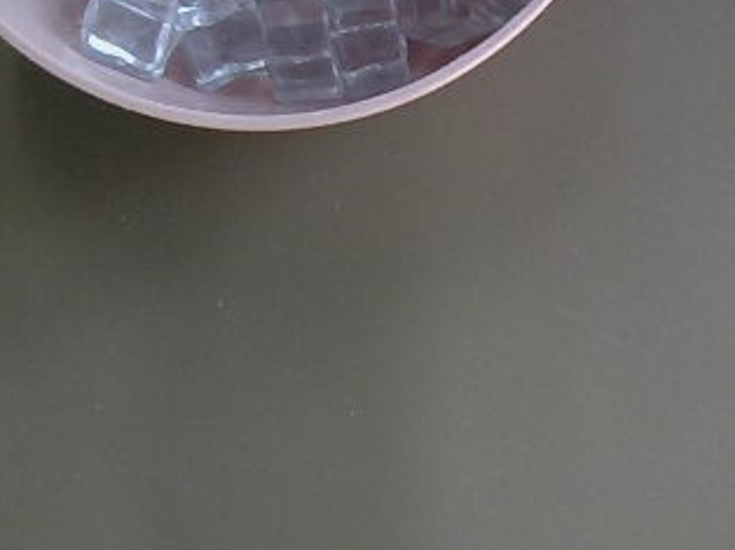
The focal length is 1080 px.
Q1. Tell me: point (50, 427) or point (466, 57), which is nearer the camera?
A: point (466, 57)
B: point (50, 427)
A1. A

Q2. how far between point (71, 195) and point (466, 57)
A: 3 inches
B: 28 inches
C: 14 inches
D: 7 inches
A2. D

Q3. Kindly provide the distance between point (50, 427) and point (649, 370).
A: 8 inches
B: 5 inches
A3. A

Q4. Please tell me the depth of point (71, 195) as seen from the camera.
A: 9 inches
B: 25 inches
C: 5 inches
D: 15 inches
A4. D

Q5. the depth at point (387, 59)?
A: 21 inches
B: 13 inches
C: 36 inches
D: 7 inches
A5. B

